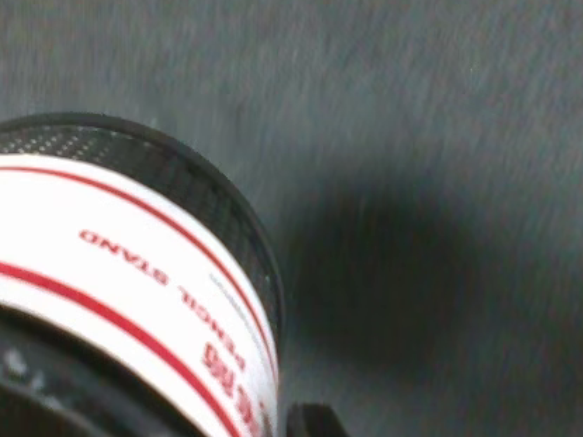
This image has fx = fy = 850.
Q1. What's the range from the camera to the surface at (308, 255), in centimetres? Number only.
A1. 30.4

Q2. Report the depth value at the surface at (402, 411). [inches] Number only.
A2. 12.4

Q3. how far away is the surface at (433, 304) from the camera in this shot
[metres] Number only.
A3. 0.307

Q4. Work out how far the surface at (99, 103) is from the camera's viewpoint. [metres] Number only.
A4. 0.293

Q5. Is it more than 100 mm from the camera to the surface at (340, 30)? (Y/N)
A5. Y

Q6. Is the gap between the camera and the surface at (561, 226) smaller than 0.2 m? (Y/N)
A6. N

